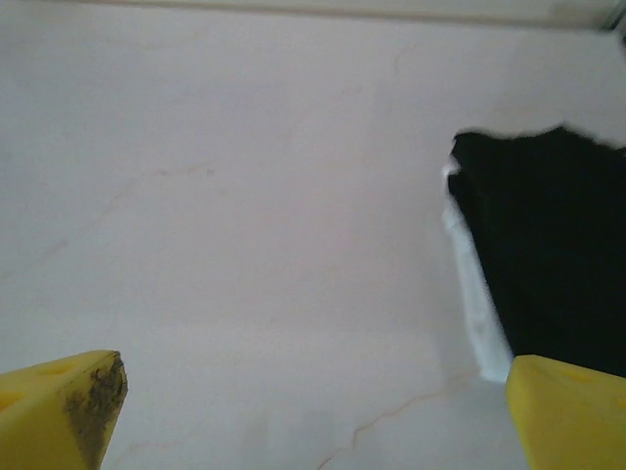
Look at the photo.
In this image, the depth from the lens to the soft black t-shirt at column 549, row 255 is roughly 23 cm.
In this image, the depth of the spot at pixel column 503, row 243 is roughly 24 cm.
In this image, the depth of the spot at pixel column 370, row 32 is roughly 42 cm.
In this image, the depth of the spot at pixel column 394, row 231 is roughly 31 cm.
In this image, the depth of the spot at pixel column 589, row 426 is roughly 7 cm.
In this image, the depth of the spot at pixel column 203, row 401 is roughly 25 cm.
